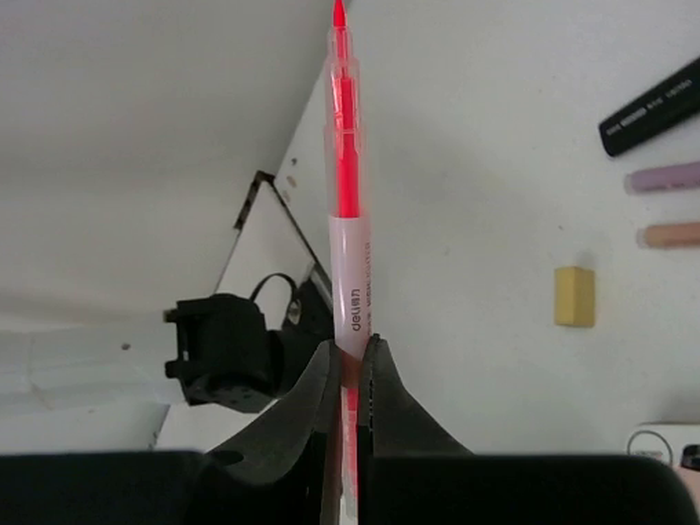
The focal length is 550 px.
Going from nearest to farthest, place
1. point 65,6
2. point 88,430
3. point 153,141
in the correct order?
point 65,6, point 153,141, point 88,430

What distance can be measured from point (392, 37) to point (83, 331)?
376 mm

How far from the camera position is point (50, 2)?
54.8cm

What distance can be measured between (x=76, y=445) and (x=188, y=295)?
0.310m

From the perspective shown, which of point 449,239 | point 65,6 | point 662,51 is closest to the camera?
point 662,51

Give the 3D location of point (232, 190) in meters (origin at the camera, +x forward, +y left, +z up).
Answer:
(0.734, 0.155, 0.094)

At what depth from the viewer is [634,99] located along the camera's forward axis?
0.950 ft

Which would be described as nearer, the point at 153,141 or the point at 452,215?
the point at 452,215

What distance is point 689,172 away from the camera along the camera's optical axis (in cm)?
26.3

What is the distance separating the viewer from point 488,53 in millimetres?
409

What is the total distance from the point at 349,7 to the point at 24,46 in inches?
13.19

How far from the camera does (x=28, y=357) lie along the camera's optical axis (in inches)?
15.64

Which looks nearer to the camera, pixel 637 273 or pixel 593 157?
pixel 637 273

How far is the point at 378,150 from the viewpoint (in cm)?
51.5

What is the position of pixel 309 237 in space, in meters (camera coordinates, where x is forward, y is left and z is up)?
(0.600, 0.044, 0.027)

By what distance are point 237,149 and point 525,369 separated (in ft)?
1.625

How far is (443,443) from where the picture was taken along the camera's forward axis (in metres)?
0.079

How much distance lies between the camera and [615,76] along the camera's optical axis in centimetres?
31.4

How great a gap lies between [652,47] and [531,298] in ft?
0.519

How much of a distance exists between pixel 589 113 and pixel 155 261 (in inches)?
23.55

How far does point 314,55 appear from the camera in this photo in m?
0.674

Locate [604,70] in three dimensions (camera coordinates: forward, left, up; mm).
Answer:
(321, -153, 115)

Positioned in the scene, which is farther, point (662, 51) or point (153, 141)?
point (153, 141)
